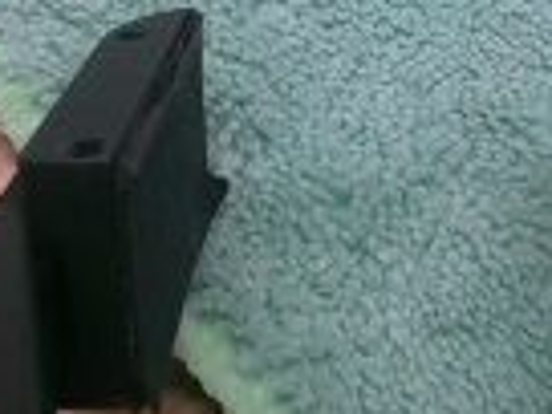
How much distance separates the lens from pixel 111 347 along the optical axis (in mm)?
75

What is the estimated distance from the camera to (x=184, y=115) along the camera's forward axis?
0.086m

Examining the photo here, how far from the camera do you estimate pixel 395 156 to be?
0.101m

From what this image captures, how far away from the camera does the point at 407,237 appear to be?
98mm

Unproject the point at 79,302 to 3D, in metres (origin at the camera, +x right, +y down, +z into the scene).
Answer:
(-0.016, 0.007, 0.074)

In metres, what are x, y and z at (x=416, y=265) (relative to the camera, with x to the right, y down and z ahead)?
(0.016, 0.006, 0.098)

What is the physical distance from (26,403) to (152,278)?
0.068 feet

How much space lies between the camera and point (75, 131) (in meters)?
0.075

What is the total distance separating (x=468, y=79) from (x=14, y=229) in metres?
0.058

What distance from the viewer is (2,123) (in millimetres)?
104

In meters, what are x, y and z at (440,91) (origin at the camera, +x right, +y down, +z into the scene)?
(0.020, -0.014, 0.104)

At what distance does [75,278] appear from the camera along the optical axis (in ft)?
0.242

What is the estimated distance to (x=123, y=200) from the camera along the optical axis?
0.231ft

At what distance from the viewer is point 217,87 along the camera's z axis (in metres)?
0.101
